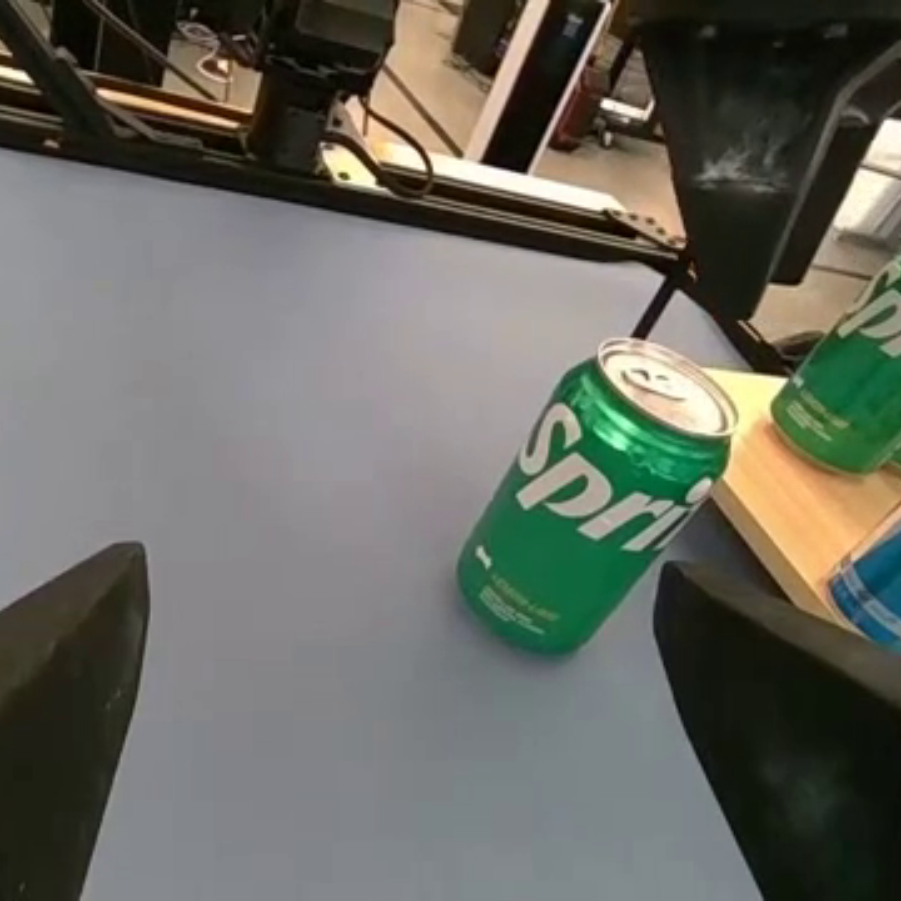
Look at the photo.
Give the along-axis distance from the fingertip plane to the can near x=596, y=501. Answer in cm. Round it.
15 cm
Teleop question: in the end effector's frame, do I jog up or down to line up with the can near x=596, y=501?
down
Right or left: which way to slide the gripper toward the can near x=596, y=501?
right
